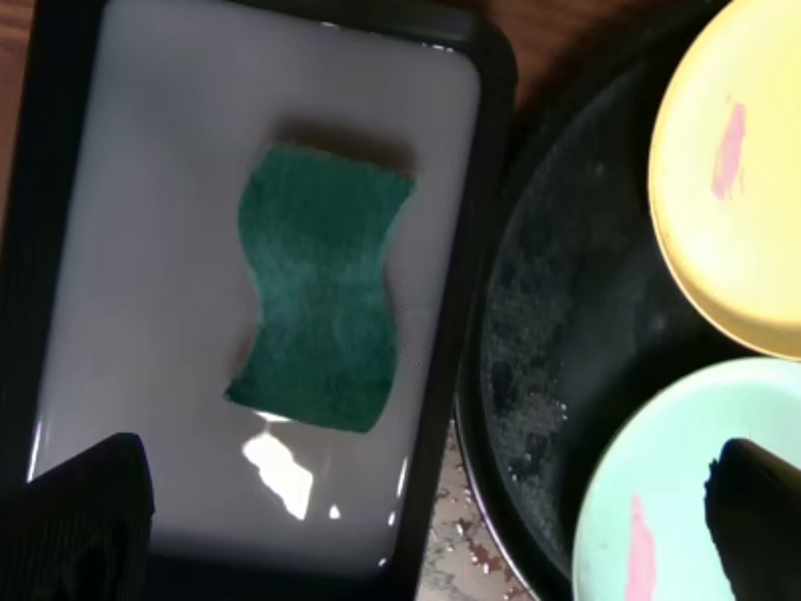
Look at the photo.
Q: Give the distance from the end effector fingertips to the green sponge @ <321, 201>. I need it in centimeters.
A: 18.5 cm
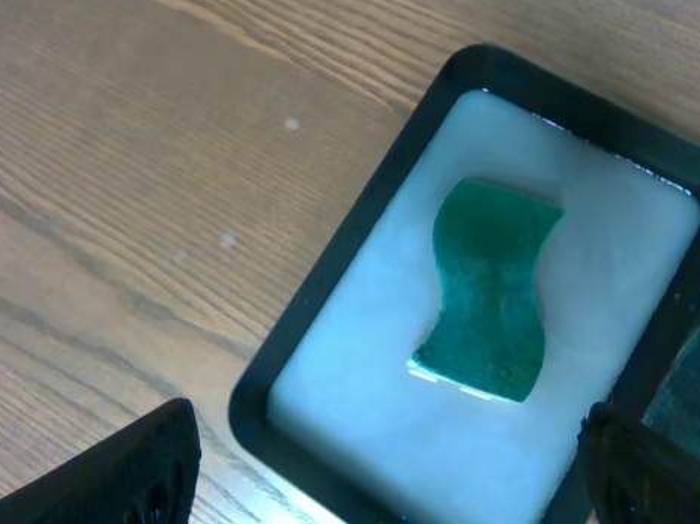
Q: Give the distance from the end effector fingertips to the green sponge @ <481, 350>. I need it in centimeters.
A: 17.4 cm
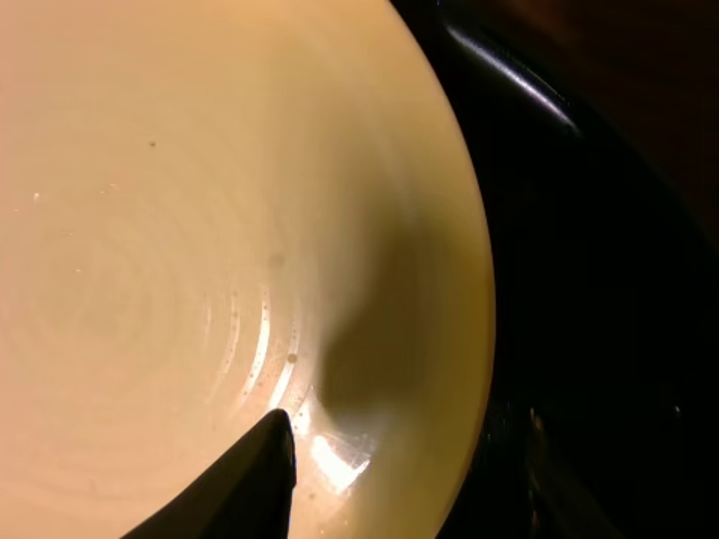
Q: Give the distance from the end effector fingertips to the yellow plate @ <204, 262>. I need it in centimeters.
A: 6.0 cm
